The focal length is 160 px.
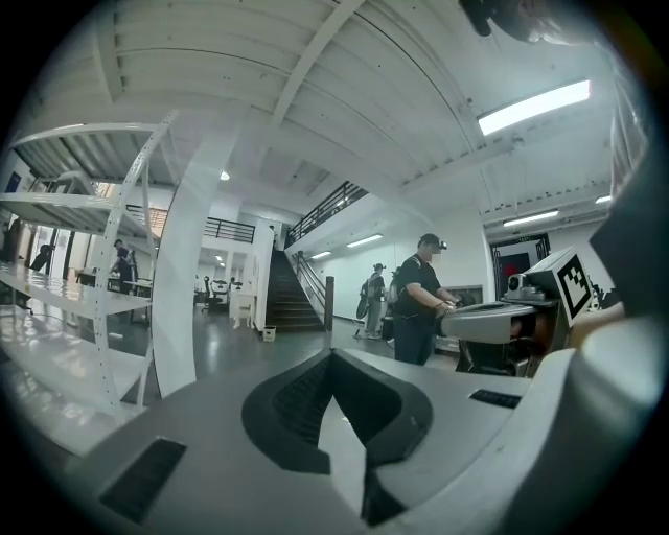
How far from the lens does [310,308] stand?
13.454 feet

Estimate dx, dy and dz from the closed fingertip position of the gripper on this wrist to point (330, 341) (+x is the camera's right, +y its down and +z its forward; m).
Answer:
(-0.089, 1.339, 2.659)

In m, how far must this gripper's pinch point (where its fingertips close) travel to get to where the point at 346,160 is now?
2.149

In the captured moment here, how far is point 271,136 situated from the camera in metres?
1.242

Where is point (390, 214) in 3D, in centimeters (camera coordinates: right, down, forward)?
(122.1, -115.3, 328.0)

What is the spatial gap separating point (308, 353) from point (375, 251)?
331.0cm

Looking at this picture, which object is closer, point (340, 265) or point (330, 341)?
point (330, 341)

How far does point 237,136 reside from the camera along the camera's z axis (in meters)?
1.100

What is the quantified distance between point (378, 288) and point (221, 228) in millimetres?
6593

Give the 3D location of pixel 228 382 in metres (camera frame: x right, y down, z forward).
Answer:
(-0.962, 1.051, 1.062)

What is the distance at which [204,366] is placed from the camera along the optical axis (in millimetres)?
1217

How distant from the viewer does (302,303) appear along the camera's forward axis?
4168 millimetres

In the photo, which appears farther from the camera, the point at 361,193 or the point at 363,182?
the point at 361,193

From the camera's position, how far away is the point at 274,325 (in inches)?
123.70

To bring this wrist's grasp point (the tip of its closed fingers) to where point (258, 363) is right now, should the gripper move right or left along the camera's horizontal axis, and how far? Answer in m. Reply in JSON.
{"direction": "left", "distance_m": 0.898}

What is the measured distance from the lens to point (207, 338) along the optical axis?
204.3 centimetres

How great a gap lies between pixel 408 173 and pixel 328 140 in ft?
4.163

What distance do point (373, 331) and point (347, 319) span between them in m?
1.867

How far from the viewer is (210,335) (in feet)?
7.142

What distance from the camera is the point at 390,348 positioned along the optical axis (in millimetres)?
2409

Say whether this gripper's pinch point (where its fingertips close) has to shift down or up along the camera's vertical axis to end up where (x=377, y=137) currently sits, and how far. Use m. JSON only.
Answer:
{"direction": "up", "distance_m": 1.544}

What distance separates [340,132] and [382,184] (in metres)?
0.978

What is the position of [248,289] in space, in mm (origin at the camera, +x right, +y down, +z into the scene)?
(-2358, 633, 3931)

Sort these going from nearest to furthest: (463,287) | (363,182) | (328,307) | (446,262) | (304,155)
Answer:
(304,155)
(363,182)
(463,287)
(446,262)
(328,307)

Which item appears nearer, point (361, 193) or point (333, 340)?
point (333, 340)

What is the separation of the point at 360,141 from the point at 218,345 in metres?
3.338

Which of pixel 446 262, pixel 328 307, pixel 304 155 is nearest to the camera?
pixel 304 155
